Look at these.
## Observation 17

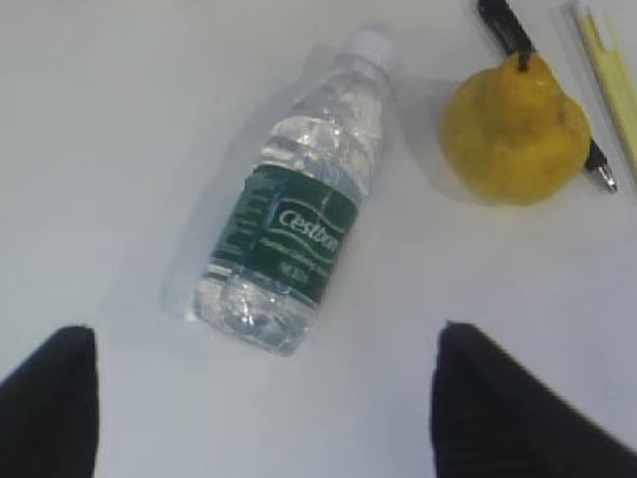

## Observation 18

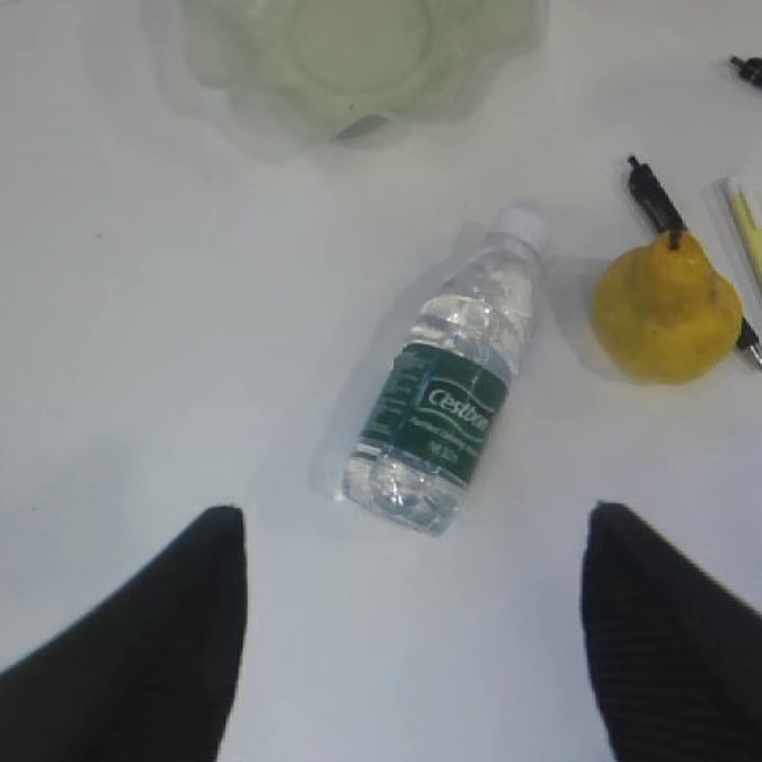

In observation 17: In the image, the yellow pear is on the right.
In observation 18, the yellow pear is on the right.
